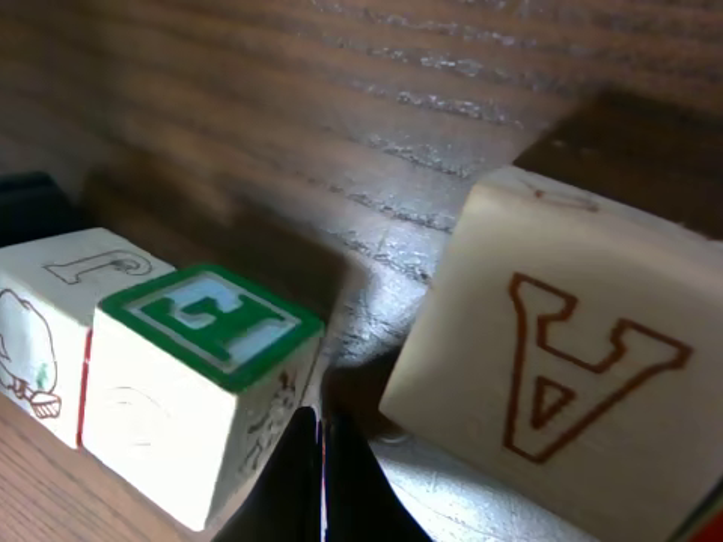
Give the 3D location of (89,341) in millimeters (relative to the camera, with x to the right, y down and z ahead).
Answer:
(-45, 12, 77)

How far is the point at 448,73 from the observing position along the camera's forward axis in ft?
0.24

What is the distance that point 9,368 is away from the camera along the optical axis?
8.8cm

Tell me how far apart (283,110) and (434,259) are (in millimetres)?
37

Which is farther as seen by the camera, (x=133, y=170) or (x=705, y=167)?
(x=133, y=170)

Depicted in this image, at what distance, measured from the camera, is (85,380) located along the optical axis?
0.264 feet

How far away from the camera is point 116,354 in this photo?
0.243 feet

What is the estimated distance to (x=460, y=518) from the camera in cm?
9.3

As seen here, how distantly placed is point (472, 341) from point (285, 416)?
0.05m

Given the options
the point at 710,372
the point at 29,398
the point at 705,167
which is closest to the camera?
the point at 710,372

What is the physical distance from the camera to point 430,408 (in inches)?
2.21

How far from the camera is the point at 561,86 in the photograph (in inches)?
2.69

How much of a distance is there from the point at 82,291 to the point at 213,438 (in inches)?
1.54

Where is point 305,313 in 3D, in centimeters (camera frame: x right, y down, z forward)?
(-1.1, 0.8, 9.2)

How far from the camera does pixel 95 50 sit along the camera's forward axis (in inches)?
3.86

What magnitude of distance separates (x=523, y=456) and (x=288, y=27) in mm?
73

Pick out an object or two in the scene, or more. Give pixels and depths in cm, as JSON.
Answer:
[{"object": "block", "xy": [561, 375], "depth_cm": 5.0}, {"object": "green-topped cube", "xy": [199, 383], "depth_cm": 6.8}]

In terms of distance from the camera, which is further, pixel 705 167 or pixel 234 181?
pixel 234 181
